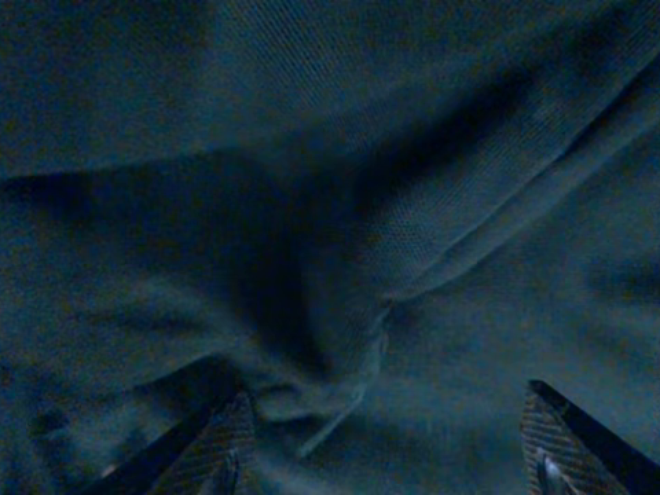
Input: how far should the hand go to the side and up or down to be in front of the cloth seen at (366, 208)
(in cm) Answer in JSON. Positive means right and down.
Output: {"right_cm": -0.5, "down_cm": -3.2}
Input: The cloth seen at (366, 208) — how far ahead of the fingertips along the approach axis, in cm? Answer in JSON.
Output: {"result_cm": 3.4}
